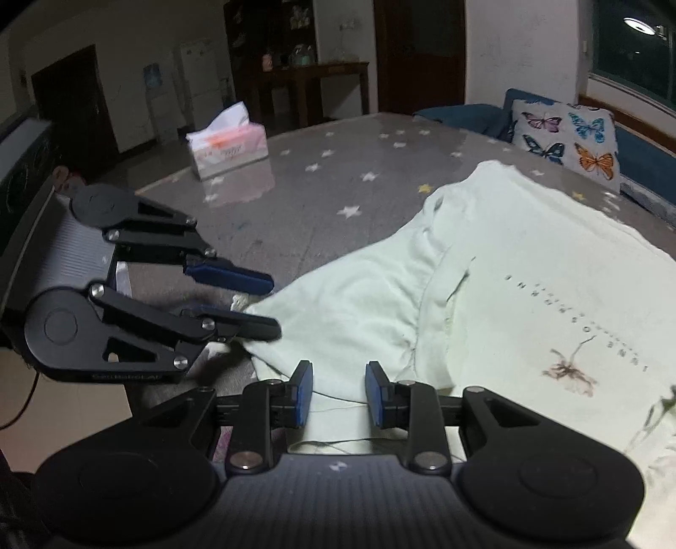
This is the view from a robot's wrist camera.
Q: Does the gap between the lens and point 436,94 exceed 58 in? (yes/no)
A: yes
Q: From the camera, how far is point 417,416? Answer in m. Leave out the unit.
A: 0.078
